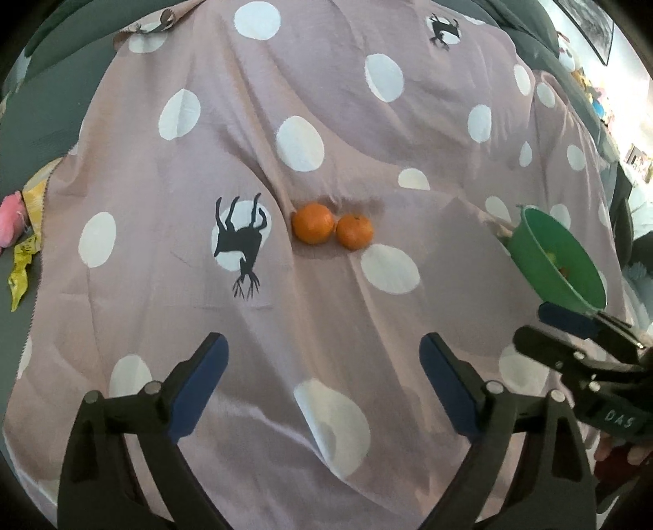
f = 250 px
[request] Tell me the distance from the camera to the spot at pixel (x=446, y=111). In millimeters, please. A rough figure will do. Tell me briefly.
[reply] Estimated at 304 millimetres.
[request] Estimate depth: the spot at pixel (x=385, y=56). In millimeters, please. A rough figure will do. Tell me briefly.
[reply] Estimated at 244 millimetres.
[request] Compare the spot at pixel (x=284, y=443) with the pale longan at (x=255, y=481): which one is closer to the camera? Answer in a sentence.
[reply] No pale longan in view, so I can't say.
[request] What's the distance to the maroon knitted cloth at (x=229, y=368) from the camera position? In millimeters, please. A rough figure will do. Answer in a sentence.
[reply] I can't spot any maroon knitted cloth.
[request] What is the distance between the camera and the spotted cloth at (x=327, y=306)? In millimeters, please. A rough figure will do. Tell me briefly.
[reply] 227 millimetres or so.
